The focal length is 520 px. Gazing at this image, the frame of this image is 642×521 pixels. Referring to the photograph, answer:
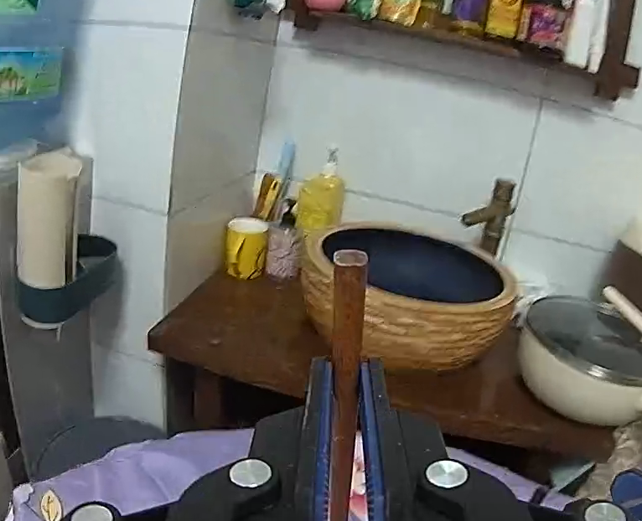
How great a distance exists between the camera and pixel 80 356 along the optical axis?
3.000ft

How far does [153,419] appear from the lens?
97.2 centimetres

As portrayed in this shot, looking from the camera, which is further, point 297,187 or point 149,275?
point 297,187

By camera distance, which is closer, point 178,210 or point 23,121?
point 23,121

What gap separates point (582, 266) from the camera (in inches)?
42.35

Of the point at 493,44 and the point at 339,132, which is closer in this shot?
the point at 493,44

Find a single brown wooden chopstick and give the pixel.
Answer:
[346, 336]

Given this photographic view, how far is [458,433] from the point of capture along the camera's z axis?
734 millimetres

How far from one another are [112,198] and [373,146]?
0.56 meters

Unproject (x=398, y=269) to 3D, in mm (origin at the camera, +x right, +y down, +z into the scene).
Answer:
(156, 18, 1035)

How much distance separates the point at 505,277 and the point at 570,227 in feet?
0.96

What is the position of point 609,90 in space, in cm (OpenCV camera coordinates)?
(59.5, -35.0, 90.3)

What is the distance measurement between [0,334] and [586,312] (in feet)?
3.19

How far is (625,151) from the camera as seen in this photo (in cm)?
97.1

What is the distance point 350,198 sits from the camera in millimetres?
1147

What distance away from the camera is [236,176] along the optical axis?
3.479 ft

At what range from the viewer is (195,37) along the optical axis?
0.72 meters

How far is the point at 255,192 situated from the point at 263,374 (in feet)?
1.74
